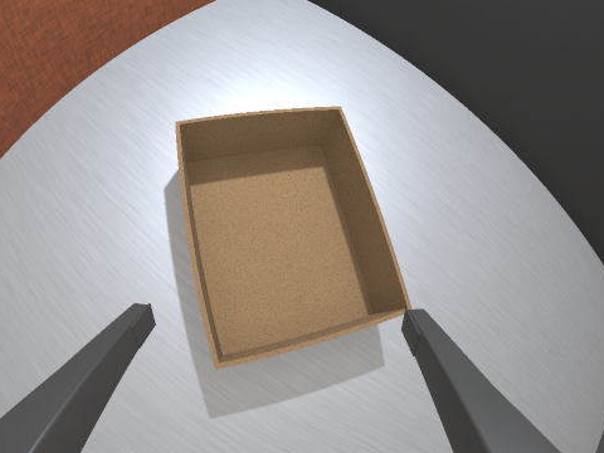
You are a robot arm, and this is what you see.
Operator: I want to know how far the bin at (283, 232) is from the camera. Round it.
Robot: The camera is 0.39 m from the bin at (283, 232).
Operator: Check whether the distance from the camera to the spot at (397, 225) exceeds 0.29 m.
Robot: Yep.
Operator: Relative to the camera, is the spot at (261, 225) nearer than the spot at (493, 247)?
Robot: Yep.
